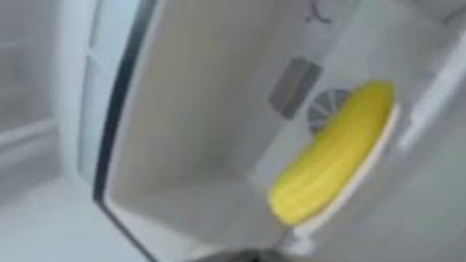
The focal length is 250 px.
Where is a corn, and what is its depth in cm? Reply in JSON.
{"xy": [335, 151], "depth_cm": 18.8}
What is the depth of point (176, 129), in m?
0.273
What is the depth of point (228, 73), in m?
0.298
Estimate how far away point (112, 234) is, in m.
1.655
